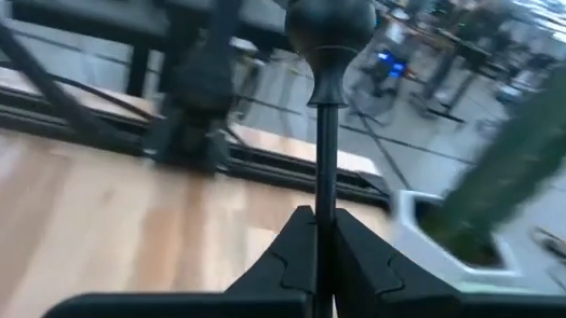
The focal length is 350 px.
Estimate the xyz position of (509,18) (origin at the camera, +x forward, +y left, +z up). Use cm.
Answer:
(404.9, -262.7, 162.9)

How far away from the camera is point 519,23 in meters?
4.06

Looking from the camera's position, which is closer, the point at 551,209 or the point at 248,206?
the point at 248,206

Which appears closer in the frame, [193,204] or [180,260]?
[180,260]

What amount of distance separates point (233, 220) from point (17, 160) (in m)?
0.27

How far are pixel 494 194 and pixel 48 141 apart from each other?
0.54 meters

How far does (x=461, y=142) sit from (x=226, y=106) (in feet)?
12.79

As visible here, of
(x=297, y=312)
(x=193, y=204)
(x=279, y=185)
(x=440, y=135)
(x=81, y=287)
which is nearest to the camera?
(x=297, y=312)

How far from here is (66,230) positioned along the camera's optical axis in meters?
0.37

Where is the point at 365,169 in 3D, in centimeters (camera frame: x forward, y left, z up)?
(71.5, -16.8, -2.2)

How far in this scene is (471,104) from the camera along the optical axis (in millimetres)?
4542

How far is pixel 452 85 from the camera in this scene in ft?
14.07

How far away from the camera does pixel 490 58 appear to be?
13.547ft

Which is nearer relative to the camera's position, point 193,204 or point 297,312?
point 297,312

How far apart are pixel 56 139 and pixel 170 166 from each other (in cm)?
15.1

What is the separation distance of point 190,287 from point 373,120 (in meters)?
3.26

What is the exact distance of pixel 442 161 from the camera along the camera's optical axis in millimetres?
3260

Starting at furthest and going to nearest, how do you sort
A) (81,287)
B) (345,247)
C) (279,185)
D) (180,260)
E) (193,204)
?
(279,185) → (193,204) → (180,260) → (81,287) → (345,247)

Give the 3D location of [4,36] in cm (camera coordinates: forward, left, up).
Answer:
(41.5, 32.3, 14.3)

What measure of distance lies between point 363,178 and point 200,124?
321 mm

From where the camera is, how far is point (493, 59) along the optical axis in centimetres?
414.7

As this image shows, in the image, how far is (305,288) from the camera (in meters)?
0.06

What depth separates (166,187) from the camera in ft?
1.59
